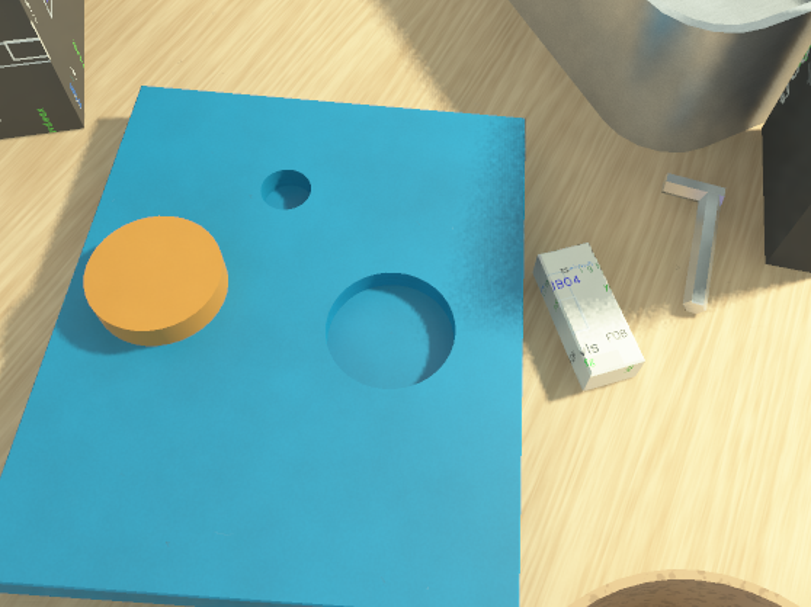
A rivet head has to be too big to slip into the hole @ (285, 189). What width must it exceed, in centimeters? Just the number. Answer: 1.9
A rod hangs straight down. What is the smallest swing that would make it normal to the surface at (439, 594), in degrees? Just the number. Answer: 0
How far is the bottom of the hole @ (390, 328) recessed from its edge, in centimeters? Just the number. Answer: 0.9
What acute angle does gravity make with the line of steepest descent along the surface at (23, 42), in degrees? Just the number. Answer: 0
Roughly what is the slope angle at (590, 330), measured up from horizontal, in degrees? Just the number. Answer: 0
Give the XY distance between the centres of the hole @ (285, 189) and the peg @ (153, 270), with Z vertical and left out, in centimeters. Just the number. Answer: 5.7
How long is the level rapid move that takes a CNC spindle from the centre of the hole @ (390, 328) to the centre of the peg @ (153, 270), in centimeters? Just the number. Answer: 8.0
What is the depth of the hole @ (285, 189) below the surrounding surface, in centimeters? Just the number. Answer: 1.0
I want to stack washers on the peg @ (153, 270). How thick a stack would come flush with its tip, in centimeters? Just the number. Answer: 1.1
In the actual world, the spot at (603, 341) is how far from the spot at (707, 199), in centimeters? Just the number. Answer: 8.5
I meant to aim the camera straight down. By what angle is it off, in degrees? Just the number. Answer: 28
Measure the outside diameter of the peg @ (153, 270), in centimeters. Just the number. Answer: 4.4
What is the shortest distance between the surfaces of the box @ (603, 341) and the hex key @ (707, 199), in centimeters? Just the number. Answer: 2.8
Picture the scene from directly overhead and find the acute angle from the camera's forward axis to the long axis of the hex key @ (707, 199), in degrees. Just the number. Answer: 17
